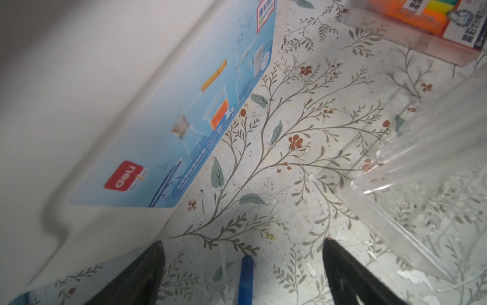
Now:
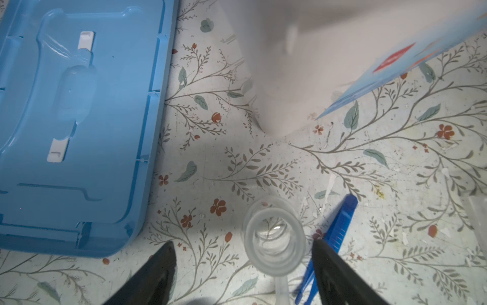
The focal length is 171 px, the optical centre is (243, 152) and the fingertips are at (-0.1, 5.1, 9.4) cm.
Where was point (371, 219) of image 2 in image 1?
[274, 268]
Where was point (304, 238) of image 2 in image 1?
out of view
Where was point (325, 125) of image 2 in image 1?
[196, 196]
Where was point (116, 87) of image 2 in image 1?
out of view
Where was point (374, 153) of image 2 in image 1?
[249, 197]
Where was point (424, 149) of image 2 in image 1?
[286, 168]
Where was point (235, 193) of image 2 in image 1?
out of view
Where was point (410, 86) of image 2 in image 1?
[252, 119]
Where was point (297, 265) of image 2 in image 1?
out of view
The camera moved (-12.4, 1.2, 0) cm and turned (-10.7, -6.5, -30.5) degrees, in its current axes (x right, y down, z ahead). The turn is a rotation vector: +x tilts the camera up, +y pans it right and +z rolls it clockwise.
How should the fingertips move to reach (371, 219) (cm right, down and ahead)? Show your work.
Same point in image 1: (274, 268)
Lens distortion: small
Corrected for the turn = (274, 268) rotated by (10.7, 6.5, 30.5) degrees = (239, 232)
Disparity in x = 239 - 371 = -132 px
Pixels from centre = 239 - 243 = -4 px
Depth = (focal length × move right - pixels from centre × move ahead) / disparity = (171 × (-12.4) - (-4) × 0) / (-132) = (-2120.4 - 0) / (-132) = -2120.4 / (-132) = 16.1 cm
Right of the camera ≈ 12.0 cm
Down from the camera ≈ 5.8 cm
Offset = (right, down, depth) - fingertips = (12.0, 5.8, 16.1) - (-0.1, 5.1, 9.4) = (12.1, 0.7, 6.7) cm
Between the fingers? no
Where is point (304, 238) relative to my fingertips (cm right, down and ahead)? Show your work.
Same point in image 1: out of view, so can't triangulate
Estimated depth ≈ 9.7 cm
Right of the camera ≈ 3.4 cm
Down from the camera ≈ 4.5 cm
Offset = (right, down, depth) - fingertips = (3.4, 4.5, 9.7) - (-0.1, 5.1, 9.4) = (3.5, -0.6, 0.3) cm
Between the fingers? maybe
